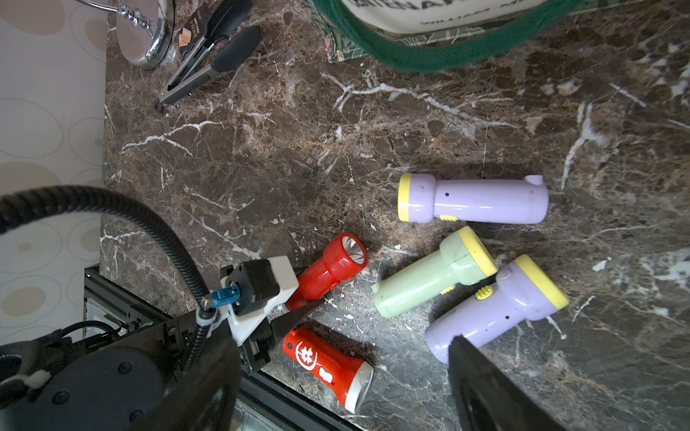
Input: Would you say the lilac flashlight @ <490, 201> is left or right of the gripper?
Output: right
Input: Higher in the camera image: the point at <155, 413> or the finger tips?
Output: the finger tips
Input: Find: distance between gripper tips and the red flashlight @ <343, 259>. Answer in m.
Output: 0.164 metres
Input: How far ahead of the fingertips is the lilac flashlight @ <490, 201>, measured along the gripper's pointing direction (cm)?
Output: 13.1 centimetres
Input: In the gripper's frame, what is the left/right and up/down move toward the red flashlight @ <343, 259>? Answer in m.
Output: 0.002 metres left, 0.069 metres down
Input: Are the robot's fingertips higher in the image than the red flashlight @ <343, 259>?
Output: no
